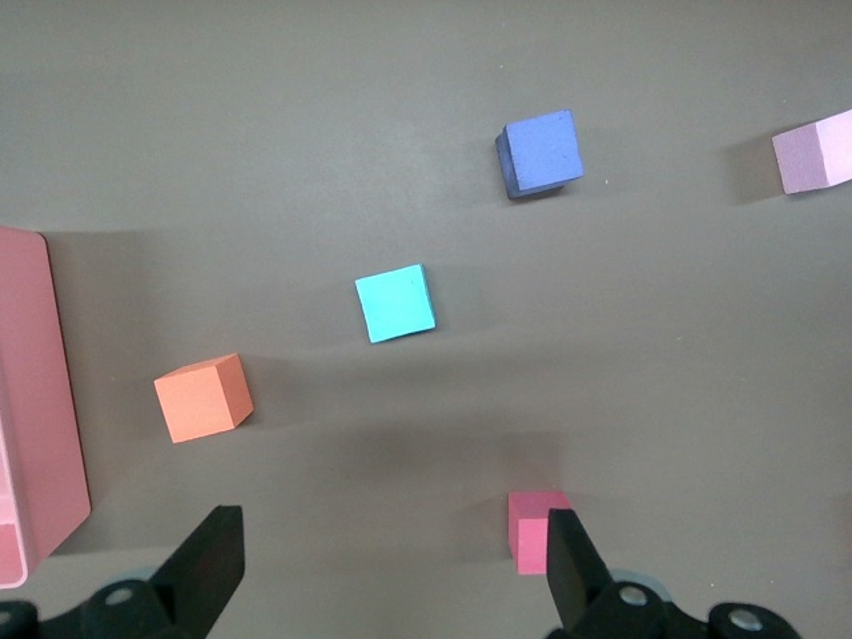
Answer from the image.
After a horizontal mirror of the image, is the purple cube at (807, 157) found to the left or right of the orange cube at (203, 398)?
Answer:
Left.
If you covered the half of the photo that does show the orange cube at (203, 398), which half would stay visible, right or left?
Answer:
Right.
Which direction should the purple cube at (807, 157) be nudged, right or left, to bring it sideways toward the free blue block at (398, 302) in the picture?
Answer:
Left.
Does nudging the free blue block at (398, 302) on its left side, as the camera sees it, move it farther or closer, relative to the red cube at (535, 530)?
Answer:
Closer.
